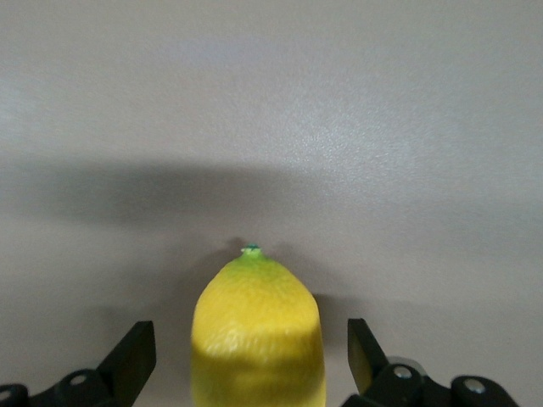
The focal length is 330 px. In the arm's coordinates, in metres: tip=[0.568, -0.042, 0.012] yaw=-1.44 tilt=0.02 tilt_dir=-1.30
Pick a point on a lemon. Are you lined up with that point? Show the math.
Lemon: pixel (257, 331)
Where the gripper would land: (251, 324)
Gap right in the image ~ 0.004 m
Gap up in the image ~ 0.017 m (measured parallel to the ground, though from here the point appears below the landing spot)
Image right, in the arm's axes = (cos(yaw), sin(yaw)) = (cos(-1.44), sin(-1.44)) = (0.130, -0.991)
Image up, in the arm's axes = (-sin(yaw), cos(yaw)) = (0.991, 0.130)
Move = gap right * image right + gap up * image up = 0.004 * (0.130, -0.991) + 0.017 * (0.991, 0.130) = (0.017, -0.002) m
Goal = tip + move = (0.568, -0.042) + (0.017, -0.002) = (0.585, -0.044) m
Length of the move = sqrt(0.017**2 + (-0.002)**2) = 0.017 m
Lined up (within 0.02 m)? 0.017 < 0.02, so yes
